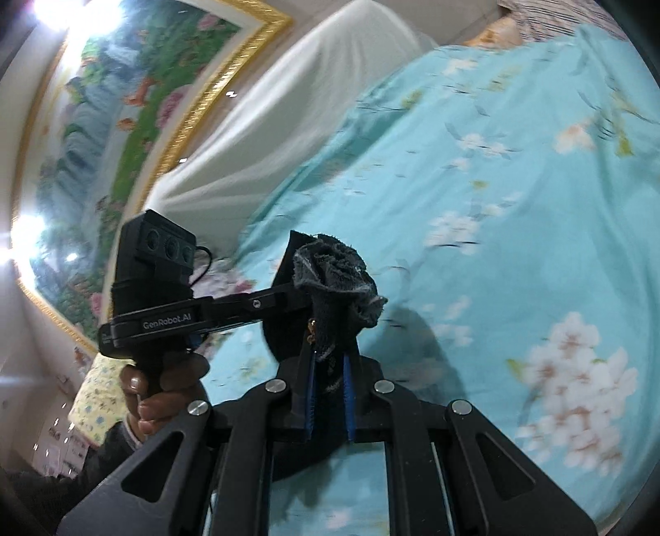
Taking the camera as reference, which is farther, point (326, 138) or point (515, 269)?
point (326, 138)

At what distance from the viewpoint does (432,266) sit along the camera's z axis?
0.628ft

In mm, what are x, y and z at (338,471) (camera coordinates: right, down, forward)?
(8, 148, 148)

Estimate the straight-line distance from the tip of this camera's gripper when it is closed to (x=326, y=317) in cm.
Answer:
3.2

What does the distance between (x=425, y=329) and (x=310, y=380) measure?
0.11 meters

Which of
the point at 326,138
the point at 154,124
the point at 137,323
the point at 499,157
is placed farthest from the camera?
the point at 154,124

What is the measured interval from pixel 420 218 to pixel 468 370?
162 millimetres

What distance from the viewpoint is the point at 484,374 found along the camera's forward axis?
110mm

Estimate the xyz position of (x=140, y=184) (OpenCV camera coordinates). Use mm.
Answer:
(-714, -340, 733)

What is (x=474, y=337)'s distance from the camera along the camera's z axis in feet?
0.42

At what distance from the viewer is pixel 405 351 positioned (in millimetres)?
167

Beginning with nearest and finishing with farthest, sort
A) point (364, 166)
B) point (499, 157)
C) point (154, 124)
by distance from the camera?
point (499, 157), point (364, 166), point (154, 124)

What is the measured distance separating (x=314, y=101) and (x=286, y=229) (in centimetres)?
34.8

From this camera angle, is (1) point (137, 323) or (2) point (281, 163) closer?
(1) point (137, 323)

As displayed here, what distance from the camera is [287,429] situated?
0.06m

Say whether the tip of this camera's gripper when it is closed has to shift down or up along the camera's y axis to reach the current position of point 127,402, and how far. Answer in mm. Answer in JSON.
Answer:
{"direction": "down", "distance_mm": 65}

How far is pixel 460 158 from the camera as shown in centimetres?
22.5

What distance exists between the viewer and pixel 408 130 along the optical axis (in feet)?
1.17

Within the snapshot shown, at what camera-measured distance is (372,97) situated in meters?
0.48

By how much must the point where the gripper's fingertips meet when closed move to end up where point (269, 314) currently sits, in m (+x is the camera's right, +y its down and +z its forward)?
(-0.038, -0.010, 0.031)

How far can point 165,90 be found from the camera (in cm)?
57.9

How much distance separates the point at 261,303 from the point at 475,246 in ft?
0.51

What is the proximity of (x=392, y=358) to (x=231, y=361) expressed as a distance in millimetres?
425

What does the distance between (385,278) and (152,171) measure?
3.042 ft

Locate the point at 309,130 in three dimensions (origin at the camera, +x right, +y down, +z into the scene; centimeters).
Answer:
(-4.4, -36.5, 57.7)

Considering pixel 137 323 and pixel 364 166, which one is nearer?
pixel 137 323

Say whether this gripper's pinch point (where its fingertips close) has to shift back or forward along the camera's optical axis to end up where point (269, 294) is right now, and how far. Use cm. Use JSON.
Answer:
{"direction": "forward", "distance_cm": 3.4}
